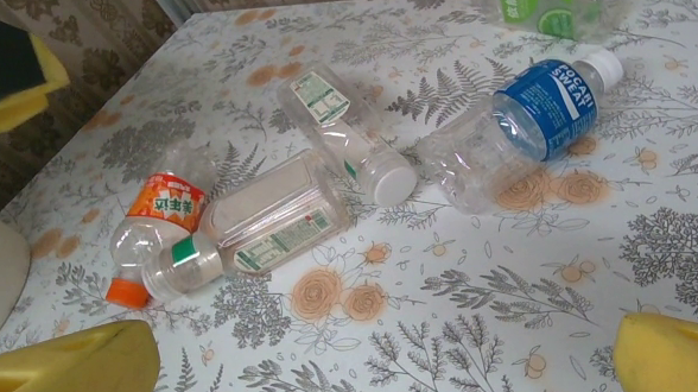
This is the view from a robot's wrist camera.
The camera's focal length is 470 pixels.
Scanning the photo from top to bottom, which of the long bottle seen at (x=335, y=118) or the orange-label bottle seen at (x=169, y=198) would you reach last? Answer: the orange-label bottle
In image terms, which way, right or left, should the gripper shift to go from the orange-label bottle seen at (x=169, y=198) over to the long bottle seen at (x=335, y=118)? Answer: right
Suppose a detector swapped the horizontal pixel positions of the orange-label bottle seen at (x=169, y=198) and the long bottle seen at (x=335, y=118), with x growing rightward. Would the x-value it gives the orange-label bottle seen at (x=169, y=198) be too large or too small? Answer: too large
